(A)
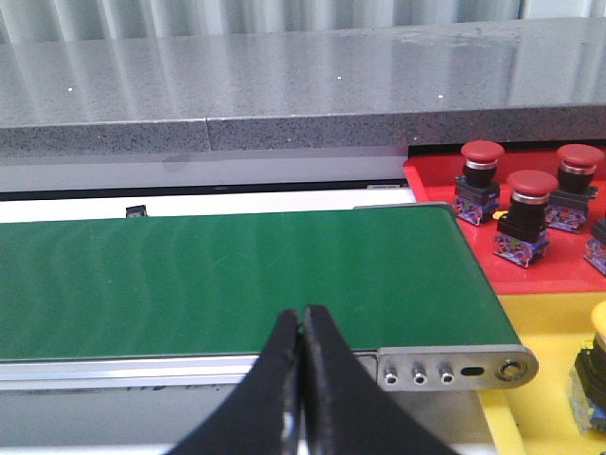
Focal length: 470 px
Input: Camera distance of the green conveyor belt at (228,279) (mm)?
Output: The green conveyor belt at (228,279) sits 303 mm from the camera.
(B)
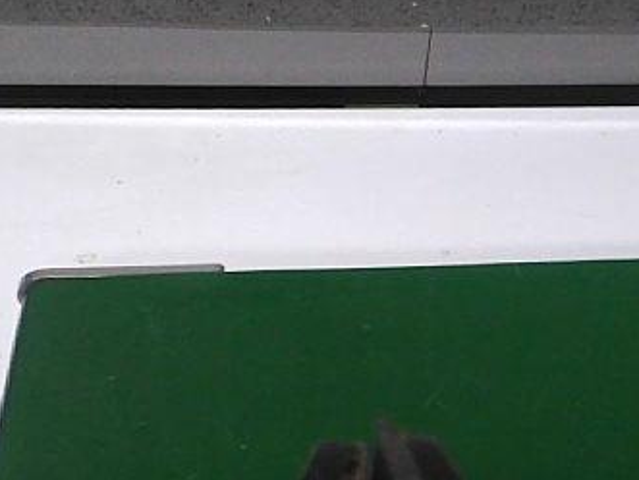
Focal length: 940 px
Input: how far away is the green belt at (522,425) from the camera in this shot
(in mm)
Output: Looking through the camera, the green belt at (522,425) is about 332 mm away.
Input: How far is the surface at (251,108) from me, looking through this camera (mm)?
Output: Measured from the camera, the surface at (251,108) is 558 mm away.
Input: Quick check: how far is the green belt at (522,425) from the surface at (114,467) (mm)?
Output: The surface at (114,467) lies at a distance from the green belt at (522,425) of about 142 mm.
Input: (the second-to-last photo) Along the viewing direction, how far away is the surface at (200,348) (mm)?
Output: The camera sees the surface at (200,348) at a depth of 251 mm.
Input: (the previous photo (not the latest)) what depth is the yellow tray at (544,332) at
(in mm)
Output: The camera sees the yellow tray at (544,332) at a depth of 334 mm.
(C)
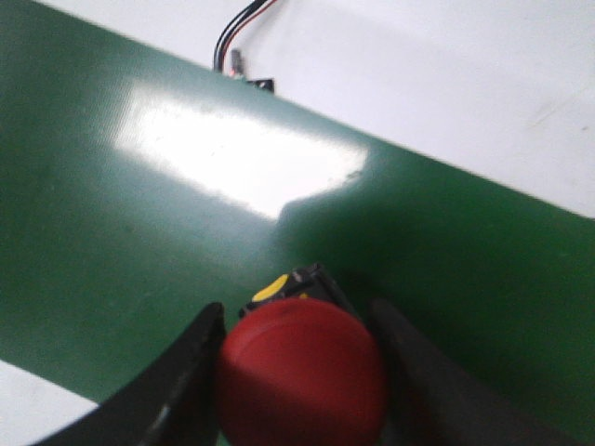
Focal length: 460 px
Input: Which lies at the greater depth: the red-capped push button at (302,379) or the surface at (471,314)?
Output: Of the red-capped push button at (302,379) and the surface at (471,314), the one with the larger depth is the surface at (471,314).
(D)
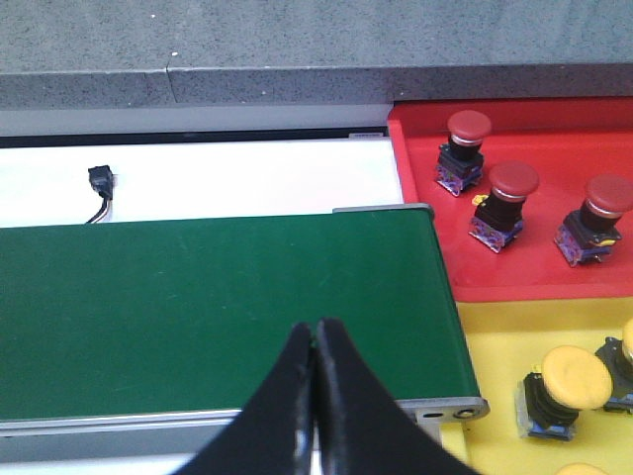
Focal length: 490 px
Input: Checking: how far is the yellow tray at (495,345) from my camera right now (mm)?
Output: The range from the camera to the yellow tray at (495,345) is 375 mm.
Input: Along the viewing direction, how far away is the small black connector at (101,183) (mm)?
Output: The z-distance from the camera to the small black connector at (101,183) is 485 mm.
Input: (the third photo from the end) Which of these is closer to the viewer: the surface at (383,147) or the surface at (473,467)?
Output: The surface at (383,147) and the surface at (473,467) differ in depth, and the closer of them is the surface at (473,467).
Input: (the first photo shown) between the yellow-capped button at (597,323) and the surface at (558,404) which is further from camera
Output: Between the yellow-capped button at (597,323) and the surface at (558,404), the object deeper in the scene is the surface at (558,404).
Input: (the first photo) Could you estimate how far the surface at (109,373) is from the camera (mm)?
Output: The distance from the camera to the surface at (109,373) is 250 mm.
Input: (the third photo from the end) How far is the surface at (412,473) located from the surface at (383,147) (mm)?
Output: From the surface at (412,473) to the surface at (383,147) it is 438 mm.
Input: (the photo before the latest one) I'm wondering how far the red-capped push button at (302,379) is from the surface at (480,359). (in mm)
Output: The straight-line distance between the surface at (480,359) and the red-capped push button at (302,379) is 130 mm.
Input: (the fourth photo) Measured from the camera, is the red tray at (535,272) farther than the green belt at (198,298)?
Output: Yes
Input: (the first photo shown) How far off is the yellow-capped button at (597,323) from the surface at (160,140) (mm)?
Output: distance from the surface at (160,140) to the yellow-capped button at (597,323) is roughly 439 mm
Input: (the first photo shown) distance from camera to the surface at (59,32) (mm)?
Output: From the lens, the surface at (59,32) is about 1103 mm away.
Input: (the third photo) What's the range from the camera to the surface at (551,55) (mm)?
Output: The surface at (551,55) is at a depth of 262 mm.
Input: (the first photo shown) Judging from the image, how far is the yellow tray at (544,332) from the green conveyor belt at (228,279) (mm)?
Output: Straight-line distance, the yellow tray at (544,332) to the green conveyor belt at (228,279): 226 mm.
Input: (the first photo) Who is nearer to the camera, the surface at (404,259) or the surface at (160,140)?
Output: Looking at the surface at (404,259) and the surface at (160,140), the camera sits closer to the surface at (404,259).
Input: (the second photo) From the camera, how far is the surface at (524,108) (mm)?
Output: The surface at (524,108) appears at a camera distance of 560 mm.
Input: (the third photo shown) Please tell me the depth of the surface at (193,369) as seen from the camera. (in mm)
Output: Along the camera's viewing axis, the surface at (193,369) is 82 mm out.
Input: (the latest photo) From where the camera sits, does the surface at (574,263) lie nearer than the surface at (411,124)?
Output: Yes
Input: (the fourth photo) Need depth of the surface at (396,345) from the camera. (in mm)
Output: The surface at (396,345) has a depth from the camera of 305 mm.
